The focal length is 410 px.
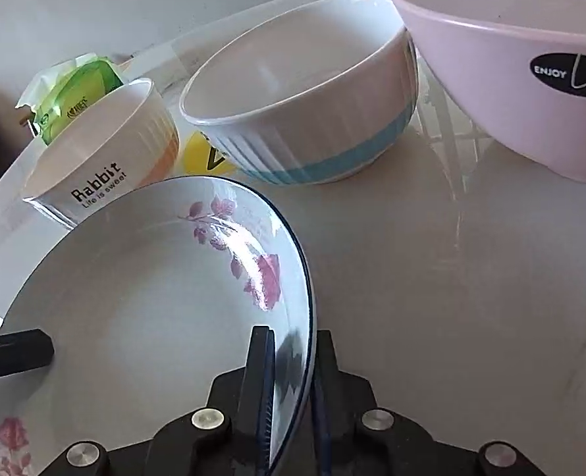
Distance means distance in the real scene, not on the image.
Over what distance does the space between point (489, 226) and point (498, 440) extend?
76mm

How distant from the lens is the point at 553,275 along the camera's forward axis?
0.113m

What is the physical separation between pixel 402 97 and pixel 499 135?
0.149 ft

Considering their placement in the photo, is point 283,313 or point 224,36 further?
point 224,36

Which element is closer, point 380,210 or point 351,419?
point 351,419

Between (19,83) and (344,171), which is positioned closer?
(344,171)

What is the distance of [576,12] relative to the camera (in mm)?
128

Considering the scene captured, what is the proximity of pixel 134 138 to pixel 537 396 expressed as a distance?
21.0 cm

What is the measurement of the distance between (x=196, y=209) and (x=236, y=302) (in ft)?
0.162

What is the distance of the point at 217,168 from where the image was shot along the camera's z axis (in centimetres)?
24.0

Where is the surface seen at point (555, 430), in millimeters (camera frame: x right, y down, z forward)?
(72, 52, 84)

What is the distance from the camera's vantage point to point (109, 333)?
0.541 ft

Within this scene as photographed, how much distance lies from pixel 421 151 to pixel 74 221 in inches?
7.46

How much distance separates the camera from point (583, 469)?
0.241 ft

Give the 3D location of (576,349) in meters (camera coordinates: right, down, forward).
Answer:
(0.084, 0.033, 0.095)

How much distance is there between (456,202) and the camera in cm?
14.9

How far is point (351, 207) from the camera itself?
6.77 inches

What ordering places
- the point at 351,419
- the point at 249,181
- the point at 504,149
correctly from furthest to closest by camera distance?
the point at 249,181 > the point at 504,149 > the point at 351,419

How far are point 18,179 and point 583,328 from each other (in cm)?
64.2

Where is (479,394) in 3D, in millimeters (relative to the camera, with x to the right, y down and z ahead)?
(54, 45, 102)

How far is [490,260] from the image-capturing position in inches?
5.02

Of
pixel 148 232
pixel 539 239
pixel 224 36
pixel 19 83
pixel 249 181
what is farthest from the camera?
pixel 19 83

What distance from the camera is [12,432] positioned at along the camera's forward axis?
0.133 metres
